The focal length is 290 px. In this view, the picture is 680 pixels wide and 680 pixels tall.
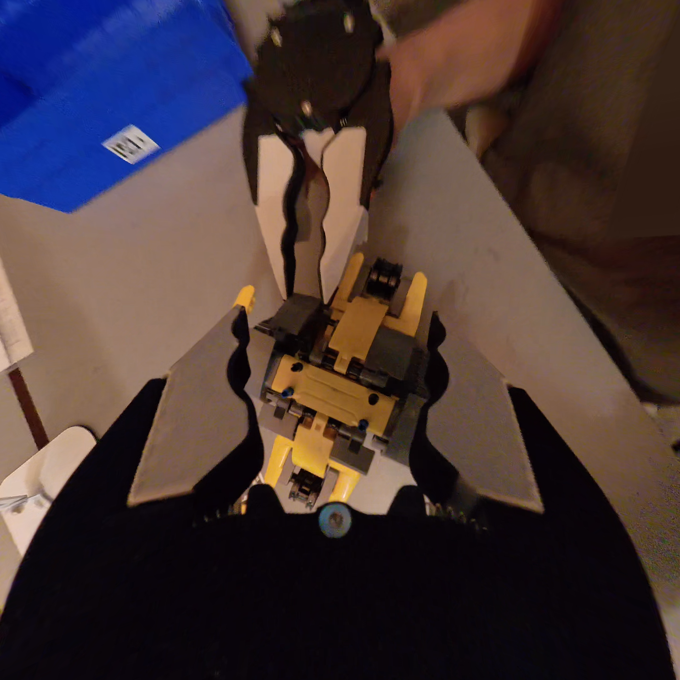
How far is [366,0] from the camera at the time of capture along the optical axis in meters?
0.15

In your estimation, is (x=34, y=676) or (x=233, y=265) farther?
(x=233, y=265)

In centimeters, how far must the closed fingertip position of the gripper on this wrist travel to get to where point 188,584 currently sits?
12.3

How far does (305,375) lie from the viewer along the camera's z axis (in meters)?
0.17

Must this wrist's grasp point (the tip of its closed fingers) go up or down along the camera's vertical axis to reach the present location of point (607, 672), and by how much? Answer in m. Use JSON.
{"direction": "down", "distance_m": 0.058}

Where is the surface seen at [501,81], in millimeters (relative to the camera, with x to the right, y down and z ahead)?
(133, -212, 234)

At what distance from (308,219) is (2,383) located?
0.46 meters

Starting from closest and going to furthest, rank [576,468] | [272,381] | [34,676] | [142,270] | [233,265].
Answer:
[34,676] < [576,468] < [272,381] < [233,265] < [142,270]

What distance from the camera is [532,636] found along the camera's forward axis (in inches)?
1.56

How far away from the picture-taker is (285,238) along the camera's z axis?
188 mm

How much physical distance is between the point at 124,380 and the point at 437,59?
0.43 meters

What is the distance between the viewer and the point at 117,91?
0.25 metres

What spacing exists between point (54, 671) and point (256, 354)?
0.497ft

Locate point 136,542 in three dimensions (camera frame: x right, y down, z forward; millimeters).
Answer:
(-37, 37, 52)

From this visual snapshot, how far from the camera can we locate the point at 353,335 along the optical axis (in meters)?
0.17

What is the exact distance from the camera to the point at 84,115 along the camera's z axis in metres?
0.26

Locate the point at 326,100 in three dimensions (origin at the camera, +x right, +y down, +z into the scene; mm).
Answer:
(-7, -134, 160)

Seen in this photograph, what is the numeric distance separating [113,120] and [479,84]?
33.0 centimetres

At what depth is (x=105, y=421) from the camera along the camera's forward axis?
1.116 feet

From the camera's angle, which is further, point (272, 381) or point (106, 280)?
point (106, 280)

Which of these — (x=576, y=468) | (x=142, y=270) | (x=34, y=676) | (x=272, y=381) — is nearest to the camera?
(x=34, y=676)

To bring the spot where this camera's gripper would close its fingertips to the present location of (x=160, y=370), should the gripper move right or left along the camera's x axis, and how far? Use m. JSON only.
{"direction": "left", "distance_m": 0.207}

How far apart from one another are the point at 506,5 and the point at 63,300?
522 mm

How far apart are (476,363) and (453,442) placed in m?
0.04

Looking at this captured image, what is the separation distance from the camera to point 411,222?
0.929 ft

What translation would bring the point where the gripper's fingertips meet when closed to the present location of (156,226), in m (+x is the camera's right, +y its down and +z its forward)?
(-0.216, -0.118, 0.182)

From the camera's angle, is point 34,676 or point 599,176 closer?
point 34,676
